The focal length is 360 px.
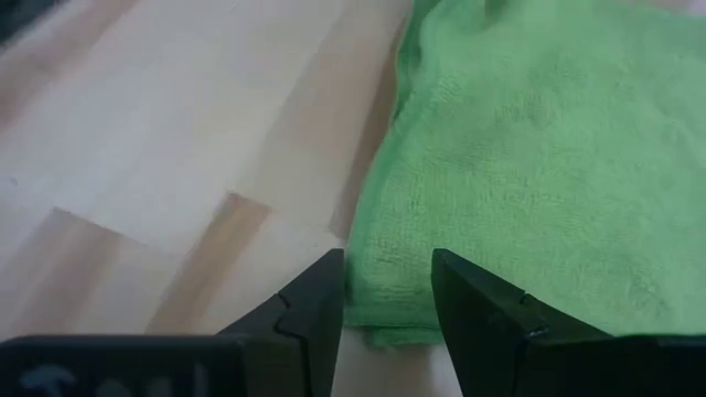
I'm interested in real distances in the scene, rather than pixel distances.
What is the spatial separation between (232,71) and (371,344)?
0.399 ft

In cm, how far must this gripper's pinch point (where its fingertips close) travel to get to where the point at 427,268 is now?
1.9

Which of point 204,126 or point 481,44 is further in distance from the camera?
point 481,44

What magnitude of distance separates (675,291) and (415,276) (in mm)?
106

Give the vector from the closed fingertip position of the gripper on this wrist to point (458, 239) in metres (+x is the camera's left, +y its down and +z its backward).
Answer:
(-0.027, -0.004, -0.019)

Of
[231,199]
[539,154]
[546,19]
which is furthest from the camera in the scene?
[546,19]

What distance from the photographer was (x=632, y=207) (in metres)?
0.15

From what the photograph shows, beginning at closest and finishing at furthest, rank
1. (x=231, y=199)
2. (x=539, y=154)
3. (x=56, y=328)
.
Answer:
(x=56, y=328) → (x=231, y=199) → (x=539, y=154)

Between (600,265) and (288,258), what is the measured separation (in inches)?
4.64

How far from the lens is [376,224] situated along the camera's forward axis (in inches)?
4.88

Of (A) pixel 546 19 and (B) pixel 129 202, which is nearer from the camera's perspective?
(B) pixel 129 202

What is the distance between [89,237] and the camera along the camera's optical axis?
0.357ft

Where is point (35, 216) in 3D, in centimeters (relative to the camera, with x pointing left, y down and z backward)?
(9.7, 0.5, -10.8)

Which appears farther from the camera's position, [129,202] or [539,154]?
[539,154]

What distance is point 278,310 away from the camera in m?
0.07

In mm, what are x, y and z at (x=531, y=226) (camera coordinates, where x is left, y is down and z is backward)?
(-68, 10, -136)

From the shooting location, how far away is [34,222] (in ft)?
0.35

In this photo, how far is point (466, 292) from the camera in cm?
8.1

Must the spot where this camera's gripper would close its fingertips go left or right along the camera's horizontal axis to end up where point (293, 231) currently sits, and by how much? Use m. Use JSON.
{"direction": "left", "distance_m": 0.031}

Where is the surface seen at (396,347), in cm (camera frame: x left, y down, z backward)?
(-1.4, 4.7, -11.3)

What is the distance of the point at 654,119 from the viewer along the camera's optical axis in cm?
17.4

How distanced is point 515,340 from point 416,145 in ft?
0.30

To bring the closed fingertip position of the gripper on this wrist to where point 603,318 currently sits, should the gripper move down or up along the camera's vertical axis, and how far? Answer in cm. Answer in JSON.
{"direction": "down", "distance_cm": 2.4}

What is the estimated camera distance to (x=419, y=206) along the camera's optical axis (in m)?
0.13

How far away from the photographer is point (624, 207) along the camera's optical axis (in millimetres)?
149

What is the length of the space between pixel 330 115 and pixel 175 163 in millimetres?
63

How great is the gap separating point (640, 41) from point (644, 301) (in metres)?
0.15
